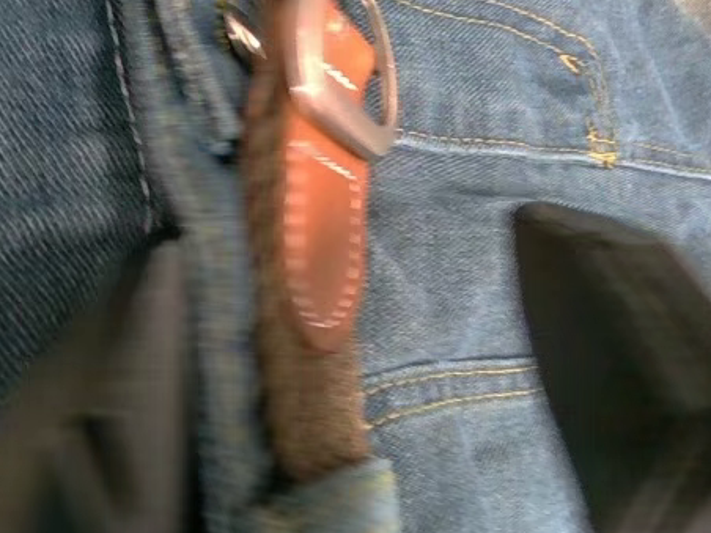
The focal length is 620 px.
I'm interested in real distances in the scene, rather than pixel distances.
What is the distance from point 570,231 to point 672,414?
0.03 metres

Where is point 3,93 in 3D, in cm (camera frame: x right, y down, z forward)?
(-5.1, -2.5, 8.3)

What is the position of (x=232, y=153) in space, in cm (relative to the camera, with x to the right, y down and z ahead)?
(-1.9, -1.7, 9.1)

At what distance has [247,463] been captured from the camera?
94 mm

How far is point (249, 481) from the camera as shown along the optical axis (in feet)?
0.31

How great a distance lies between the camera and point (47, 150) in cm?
8.6

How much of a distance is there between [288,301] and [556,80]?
0.398 feet

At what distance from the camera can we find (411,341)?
0.405 ft

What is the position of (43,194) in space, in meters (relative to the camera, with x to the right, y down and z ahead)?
(-0.045, -0.010, 0.085)

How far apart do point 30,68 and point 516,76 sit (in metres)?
0.12

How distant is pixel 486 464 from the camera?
0.13 metres

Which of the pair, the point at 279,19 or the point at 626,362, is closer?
the point at 626,362

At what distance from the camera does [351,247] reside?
3.80 inches

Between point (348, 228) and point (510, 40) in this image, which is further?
point (510, 40)

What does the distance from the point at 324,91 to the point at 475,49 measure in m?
0.07

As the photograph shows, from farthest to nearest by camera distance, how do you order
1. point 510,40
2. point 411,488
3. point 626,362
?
1. point 510,40
2. point 411,488
3. point 626,362

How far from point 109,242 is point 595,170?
0.455ft

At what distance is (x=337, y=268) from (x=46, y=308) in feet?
0.14

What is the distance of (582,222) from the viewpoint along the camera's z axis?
0.09m

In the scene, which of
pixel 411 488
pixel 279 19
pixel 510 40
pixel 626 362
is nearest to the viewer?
pixel 626 362

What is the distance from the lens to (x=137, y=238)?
0.321 feet

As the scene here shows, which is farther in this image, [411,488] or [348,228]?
[411,488]

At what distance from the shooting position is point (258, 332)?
0.293 feet
